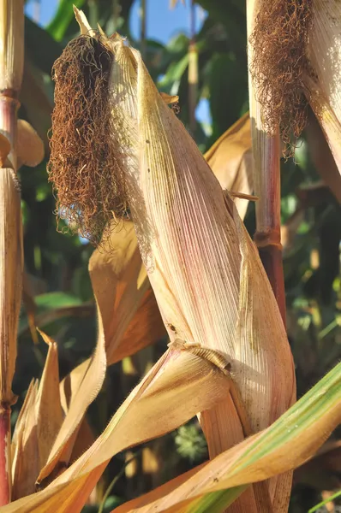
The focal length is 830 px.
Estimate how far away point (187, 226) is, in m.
0.451
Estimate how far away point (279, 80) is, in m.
0.478
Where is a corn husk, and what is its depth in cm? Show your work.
Pixel: (198, 256)
Endpoints: (116, 37), (287, 492)
Size in the image = sqrt((287 - 116)^2 + (492 - 37)^2) = 486 px
Physical size: about 26.4 cm
Depth = focal length * physical size / size in the image = 830 * 26.4 / 486 = 45.1 cm
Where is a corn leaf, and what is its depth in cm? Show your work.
Pixel: (76, 407)
Endpoints: (38, 482), (102, 337)
Size in the image = sqrt((102 - 38)^2 + (482 - 337)^2) = 158 px
Physical size: about 9.9 cm
Depth = focal length * physical size / size in the image = 830 * 9.9 / 158 = 52.0 cm
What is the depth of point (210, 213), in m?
0.454
